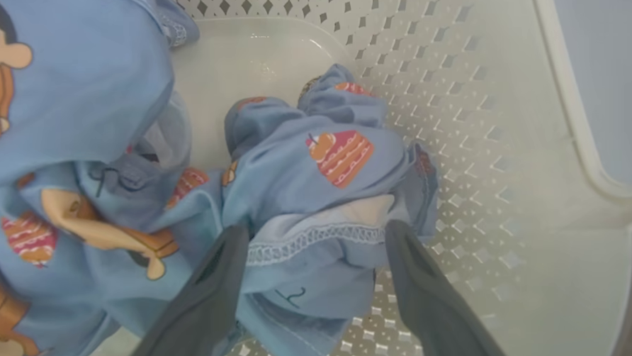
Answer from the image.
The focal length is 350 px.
Distance from camera: which is greater, the spot at pixel <71, 242> or the spot at pixel <463, 192>? Answer: The spot at pixel <463, 192>
Let me check the distance from the bunched garment located at <328, 163> to the spot at pixel <130, 184>. No need to be exact. Write numbers in words. Answer: Sixty-three millimetres
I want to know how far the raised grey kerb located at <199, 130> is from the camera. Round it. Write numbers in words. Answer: Not in this picture
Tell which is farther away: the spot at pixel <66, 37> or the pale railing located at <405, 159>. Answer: Not in this picture
Find the depth of the spot at pixel <147, 245>. No need to be exact. Write numbers in words. Answer: One hundred ten millimetres
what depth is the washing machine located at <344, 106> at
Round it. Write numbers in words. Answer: Washing machine not visible
Where in the image can you see the basket? Answer: <476, 64>
